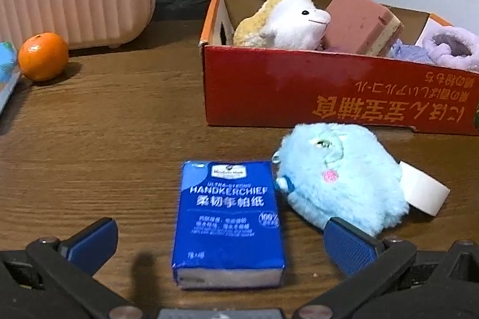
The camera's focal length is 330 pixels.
1. Suppose the blue handkerchief pack stays put and the light blue plush gets nudged away from it. Seen from the camera, does the light blue plush slide left or right?
right
2. Which sits closer to the frame's right border: the white wedge sponge or the light blue plush?
the white wedge sponge
3. When shrinking the frame from the right edge only, which survives the crop longest, the blue handkerchief pack or the white wedge sponge?
the blue handkerchief pack
